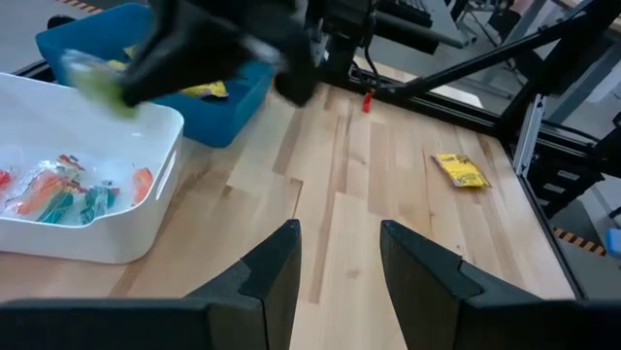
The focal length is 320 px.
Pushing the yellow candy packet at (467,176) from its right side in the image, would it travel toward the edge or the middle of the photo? the middle
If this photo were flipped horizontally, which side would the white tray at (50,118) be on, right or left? right
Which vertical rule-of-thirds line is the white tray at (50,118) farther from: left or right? right
